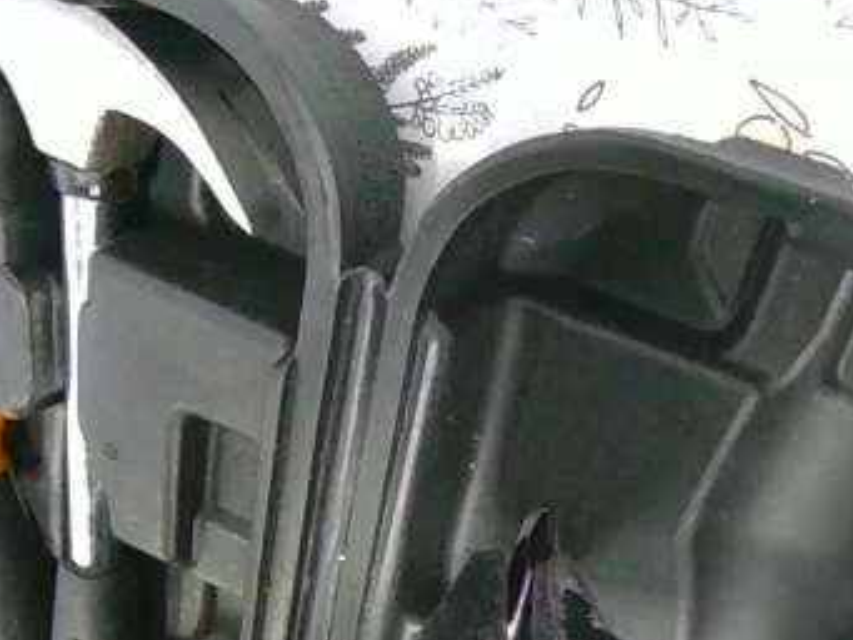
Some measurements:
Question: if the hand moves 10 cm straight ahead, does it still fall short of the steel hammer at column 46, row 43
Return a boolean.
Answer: false

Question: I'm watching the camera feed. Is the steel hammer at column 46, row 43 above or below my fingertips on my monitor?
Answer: above

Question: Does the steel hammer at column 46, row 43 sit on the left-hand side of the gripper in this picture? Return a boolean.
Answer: true

